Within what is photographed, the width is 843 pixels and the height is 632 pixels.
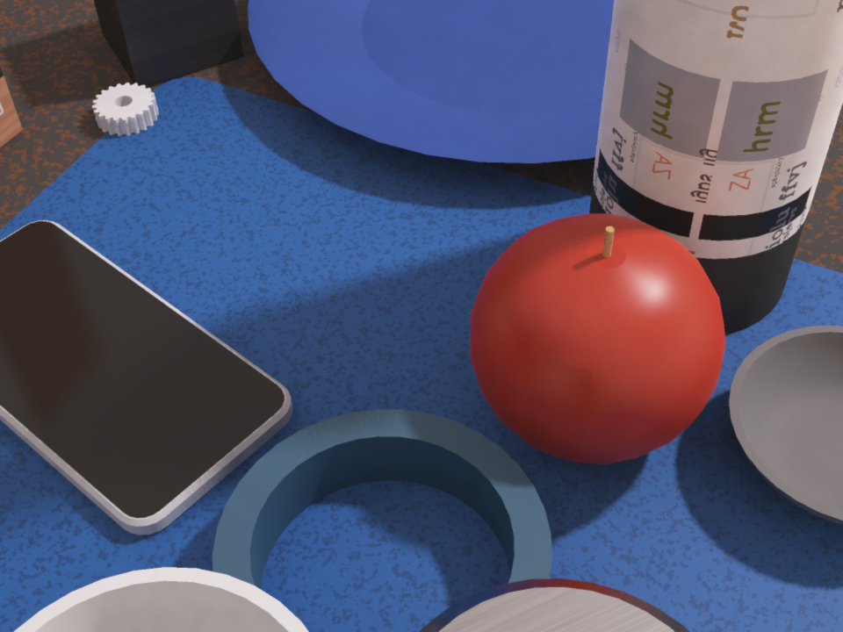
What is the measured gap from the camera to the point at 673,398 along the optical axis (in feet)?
1.071

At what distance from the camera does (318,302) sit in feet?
1.382

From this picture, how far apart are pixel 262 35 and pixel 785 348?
0.272 m

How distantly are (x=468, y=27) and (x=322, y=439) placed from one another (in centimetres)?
26.2

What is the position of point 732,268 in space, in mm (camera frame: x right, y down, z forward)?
(105, -16, 380)

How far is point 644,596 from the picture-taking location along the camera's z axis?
33.6 centimetres

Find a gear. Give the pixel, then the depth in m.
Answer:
[126, 109], 0.490 m

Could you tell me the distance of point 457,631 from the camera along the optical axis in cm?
19.8

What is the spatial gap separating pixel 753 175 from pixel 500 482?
12.4cm

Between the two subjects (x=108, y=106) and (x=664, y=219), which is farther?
(x=108, y=106)

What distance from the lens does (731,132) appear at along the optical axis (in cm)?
33.7

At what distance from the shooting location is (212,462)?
0.363 meters

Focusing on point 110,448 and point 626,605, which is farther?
point 110,448

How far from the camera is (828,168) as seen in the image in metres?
0.468

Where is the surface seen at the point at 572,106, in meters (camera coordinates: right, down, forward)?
(0.066, -0.092, 0.492)

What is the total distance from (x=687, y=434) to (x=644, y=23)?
5.35 inches

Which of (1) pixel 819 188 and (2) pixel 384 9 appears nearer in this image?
(1) pixel 819 188

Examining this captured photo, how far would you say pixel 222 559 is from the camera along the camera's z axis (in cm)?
32.0
